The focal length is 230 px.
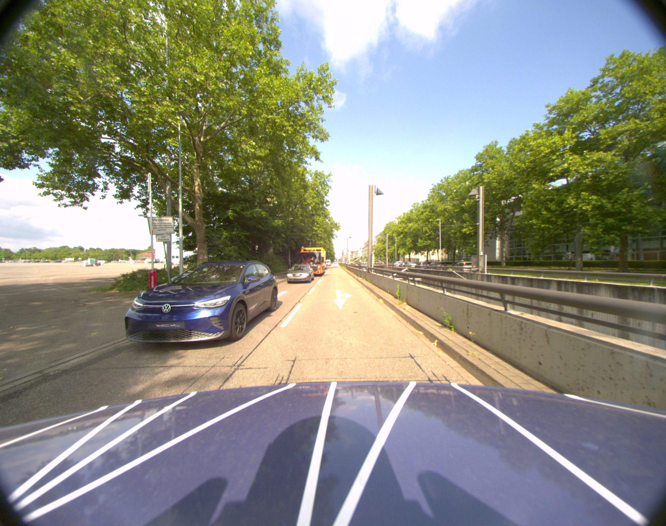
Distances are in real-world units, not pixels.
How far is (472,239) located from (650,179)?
18.9m

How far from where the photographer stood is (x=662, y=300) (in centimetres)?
717

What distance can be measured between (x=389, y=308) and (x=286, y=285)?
10744mm

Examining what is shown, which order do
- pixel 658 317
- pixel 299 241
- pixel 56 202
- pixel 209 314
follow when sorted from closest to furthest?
pixel 209 314 → pixel 658 317 → pixel 56 202 → pixel 299 241

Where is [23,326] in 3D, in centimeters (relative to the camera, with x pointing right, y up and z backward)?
(-742, -146, -559)

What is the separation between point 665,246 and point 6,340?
66379mm

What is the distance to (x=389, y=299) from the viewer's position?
940cm

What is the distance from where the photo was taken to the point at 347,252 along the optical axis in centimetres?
4589

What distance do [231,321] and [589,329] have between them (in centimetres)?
474

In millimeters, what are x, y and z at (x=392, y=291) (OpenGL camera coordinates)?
(2285, -1006, -9191)

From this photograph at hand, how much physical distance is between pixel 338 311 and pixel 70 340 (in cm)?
640

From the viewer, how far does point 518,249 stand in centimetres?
6041

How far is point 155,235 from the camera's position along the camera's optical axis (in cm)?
1041

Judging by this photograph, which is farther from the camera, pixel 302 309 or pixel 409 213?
pixel 409 213

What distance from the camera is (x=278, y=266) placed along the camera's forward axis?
32145 millimetres

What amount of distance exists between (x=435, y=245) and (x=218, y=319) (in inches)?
1912

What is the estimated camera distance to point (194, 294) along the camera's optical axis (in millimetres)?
4656

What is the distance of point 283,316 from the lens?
7.24 meters

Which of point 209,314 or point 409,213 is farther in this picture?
point 409,213

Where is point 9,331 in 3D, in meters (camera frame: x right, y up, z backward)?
(-7.29, -1.48, -5.25)

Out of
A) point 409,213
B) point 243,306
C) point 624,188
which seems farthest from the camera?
point 409,213

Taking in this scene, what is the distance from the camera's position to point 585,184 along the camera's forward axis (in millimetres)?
19189

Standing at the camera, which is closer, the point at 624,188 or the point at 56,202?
the point at 56,202
